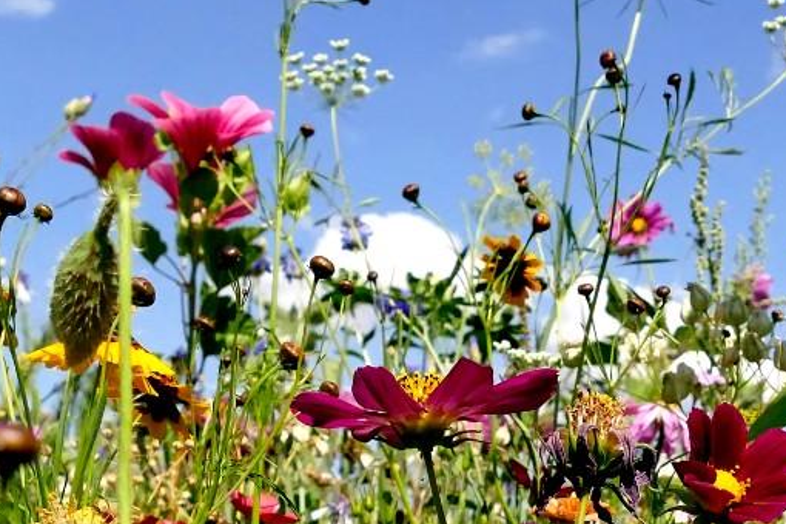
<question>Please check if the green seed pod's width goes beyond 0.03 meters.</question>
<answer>no</answer>
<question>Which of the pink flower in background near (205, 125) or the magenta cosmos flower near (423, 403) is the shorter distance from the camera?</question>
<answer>magenta cosmos flower</answer>
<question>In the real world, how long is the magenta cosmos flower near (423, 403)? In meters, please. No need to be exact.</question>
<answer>0.06</answer>
